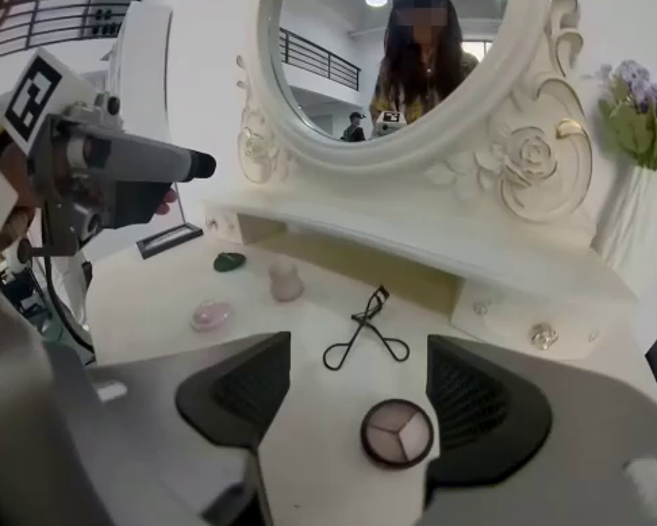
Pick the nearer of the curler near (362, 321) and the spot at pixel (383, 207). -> the curler near (362, 321)
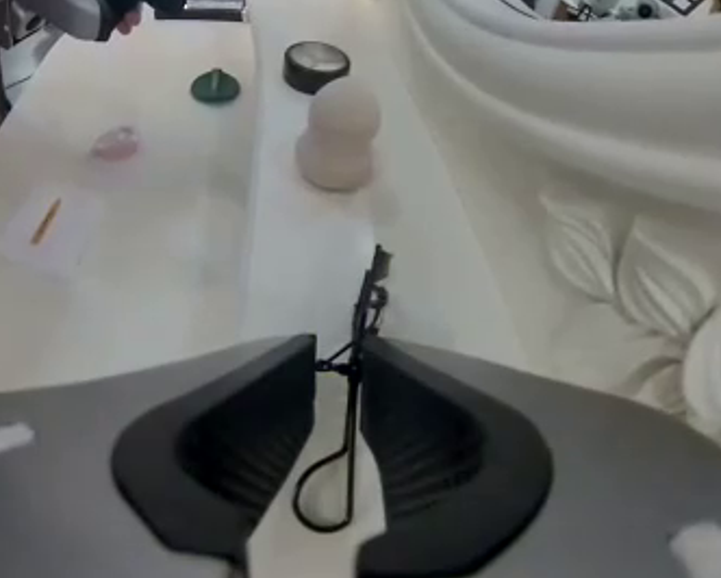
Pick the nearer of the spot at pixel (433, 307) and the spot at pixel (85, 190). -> the spot at pixel (433, 307)
